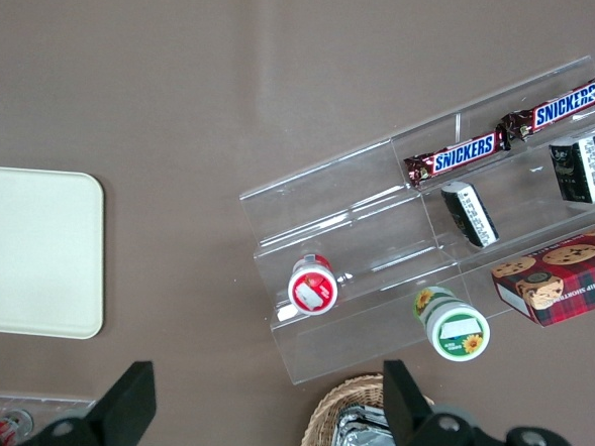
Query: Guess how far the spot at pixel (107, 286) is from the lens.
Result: 23.6 in
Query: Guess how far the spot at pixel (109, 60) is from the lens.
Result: 21.9 in
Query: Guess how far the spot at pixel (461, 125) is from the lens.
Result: 21.2 in
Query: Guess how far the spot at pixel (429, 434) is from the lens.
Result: 3.7 in
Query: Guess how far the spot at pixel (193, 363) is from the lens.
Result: 23.9 in
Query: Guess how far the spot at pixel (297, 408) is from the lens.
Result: 24.0 in
